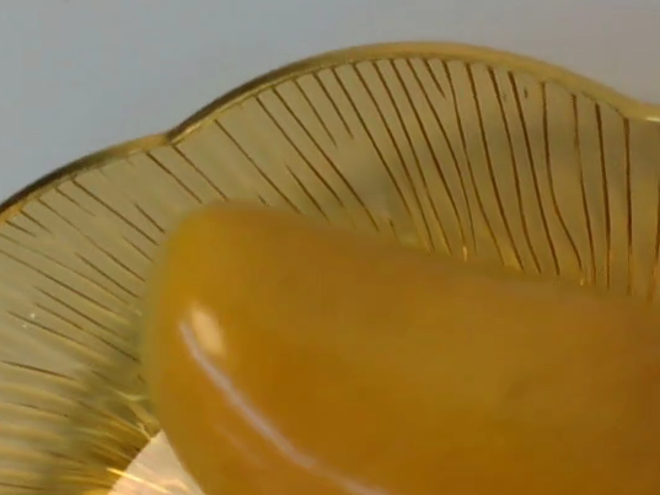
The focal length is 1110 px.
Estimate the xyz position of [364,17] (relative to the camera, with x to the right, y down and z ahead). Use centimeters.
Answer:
(0.9, -5.9, 29.2)

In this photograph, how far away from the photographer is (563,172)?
8.63 inches

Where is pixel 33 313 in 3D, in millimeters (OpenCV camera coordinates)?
(-69, 16, 260)

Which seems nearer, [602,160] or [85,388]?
[602,160]

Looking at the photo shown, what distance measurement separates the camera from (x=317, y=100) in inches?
9.51

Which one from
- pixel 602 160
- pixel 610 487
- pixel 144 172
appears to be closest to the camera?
pixel 610 487

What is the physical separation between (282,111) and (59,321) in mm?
73

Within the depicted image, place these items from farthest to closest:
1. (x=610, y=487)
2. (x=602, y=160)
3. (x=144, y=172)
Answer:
(x=144, y=172) → (x=602, y=160) → (x=610, y=487)

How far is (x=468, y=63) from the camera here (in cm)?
22.1

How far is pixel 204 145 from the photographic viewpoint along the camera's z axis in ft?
0.831

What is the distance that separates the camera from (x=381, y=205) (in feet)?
0.813

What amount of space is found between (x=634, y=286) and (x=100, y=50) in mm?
175

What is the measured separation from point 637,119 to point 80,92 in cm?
17.1

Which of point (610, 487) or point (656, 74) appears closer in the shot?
point (610, 487)

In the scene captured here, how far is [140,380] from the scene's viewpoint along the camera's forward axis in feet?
0.879

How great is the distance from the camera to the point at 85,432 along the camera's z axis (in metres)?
0.265

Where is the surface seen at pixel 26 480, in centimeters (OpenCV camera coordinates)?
(-7.1, 5.5, 26.0)

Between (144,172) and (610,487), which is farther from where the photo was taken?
(144,172)

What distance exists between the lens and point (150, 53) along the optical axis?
1.032 feet

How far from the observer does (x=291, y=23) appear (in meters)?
0.300

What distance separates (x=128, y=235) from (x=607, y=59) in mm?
118

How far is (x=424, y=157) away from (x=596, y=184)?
0.039 metres

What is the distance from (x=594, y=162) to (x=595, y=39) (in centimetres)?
5.9
